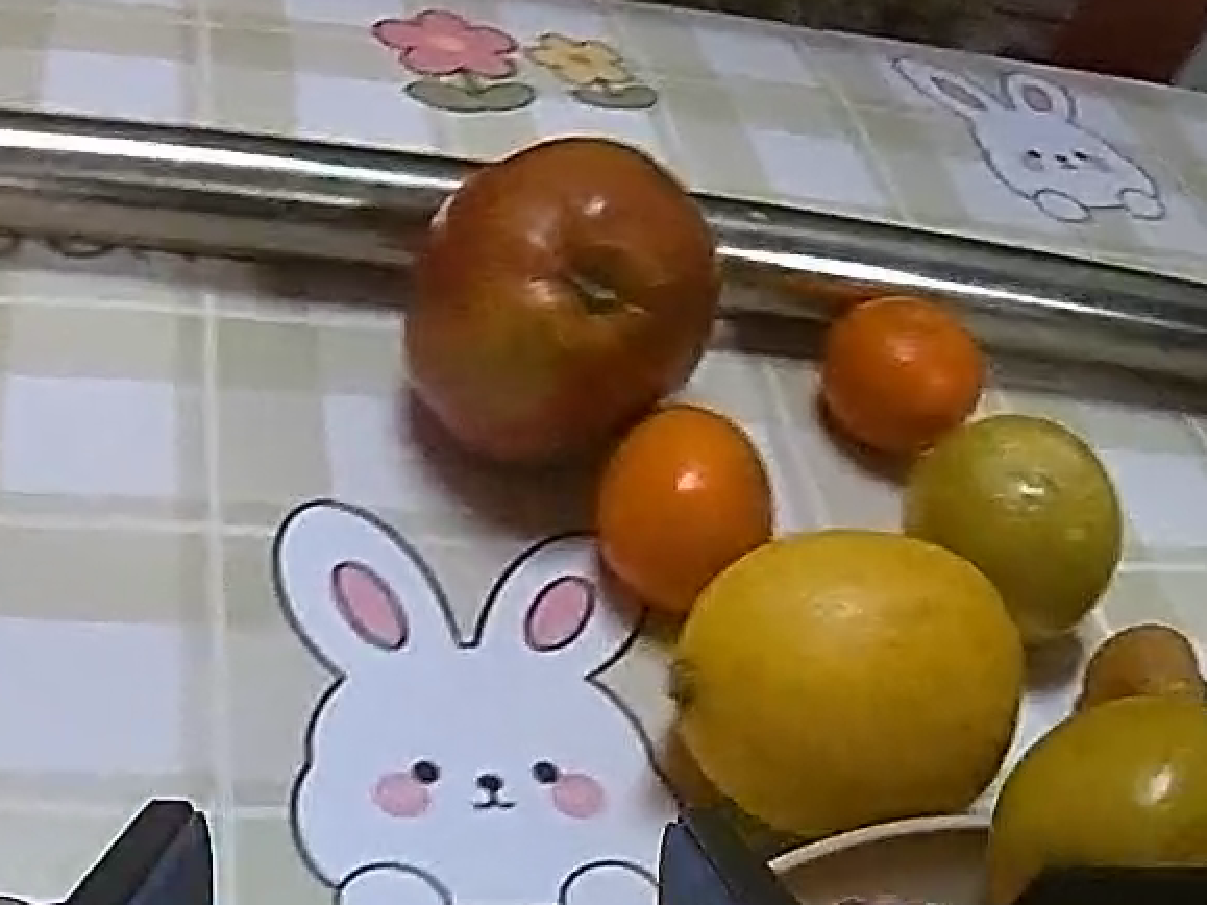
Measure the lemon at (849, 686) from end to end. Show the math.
Physical size: about 5.0 cm
Endpoints: (821, 532), (874, 823)
Size in the image = sqrt((874 - 821)^2 + (823 - 532)^2) = 296 px
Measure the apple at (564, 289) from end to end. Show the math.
Physical size: about 6.6 cm
Endpoints: (424, 405), (685, 190)
Size in the image = sqrt((685 - 424)^2 + (405 - 190)^2) = 338 px
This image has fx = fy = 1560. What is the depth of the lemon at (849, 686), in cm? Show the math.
Distance from the camera = focal length * physical size / size in the image = 1560 * 5.0 / 296 = 26.4 cm
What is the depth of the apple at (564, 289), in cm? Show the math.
Distance from the camera = focal length * physical size / size in the image = 1560 * 6.6 / 338 = 30.5 cm
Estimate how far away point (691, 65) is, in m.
0.462
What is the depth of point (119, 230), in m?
0.334
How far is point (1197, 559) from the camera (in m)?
0.351
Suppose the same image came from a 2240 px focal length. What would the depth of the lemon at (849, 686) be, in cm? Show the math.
Distance from the camera = focal length * physical size / size in the image = 2240 * 5.0 / 296 = 37.8 cm
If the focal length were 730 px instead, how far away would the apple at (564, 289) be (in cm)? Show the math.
Distance from the camera = focal length * physical size / size in the image = 730 * 6.6 / 338 = 14.3 cm
